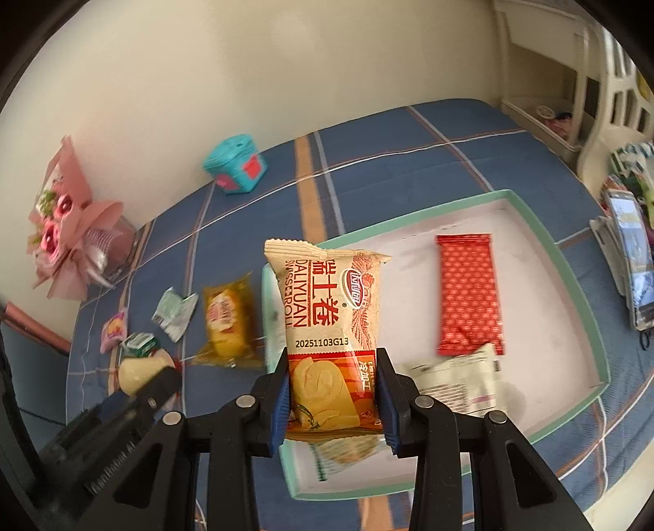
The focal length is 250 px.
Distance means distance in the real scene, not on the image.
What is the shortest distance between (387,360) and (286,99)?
48.6 centimetres

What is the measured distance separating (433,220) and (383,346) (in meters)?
0.141

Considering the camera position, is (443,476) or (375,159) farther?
(375,159)

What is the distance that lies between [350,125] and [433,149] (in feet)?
0.611

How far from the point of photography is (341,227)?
0.974 ft

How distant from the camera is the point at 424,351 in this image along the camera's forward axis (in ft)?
0.664

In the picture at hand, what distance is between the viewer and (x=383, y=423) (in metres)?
0.083

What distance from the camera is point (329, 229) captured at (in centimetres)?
30.1

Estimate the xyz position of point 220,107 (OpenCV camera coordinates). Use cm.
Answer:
(-21.3, -34.6, 35.5)

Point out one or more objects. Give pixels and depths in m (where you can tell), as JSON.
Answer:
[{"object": "phone", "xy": [632, 257]}, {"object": "white packet", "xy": [462, 384], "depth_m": 0.162}, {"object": "Swiss roll packet", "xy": [327, 323], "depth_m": 0.100}, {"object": "red wafer packet", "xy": [468, 298], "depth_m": 0.199}]

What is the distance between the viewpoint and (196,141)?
39.8 centimetres

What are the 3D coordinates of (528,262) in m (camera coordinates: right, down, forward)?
(0.205, -0.026, 0.202)

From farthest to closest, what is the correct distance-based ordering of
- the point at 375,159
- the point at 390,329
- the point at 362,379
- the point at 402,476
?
the point at 375,159 > the point at 390,329 > the point at 402,476 > the point at 362,379

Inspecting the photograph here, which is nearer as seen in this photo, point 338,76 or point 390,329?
point 390,329

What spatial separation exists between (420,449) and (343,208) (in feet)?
0.947

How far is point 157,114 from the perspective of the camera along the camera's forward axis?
1.045ft

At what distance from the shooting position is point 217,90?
32.2 centimetres

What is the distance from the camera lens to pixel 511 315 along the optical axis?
188 millimetres
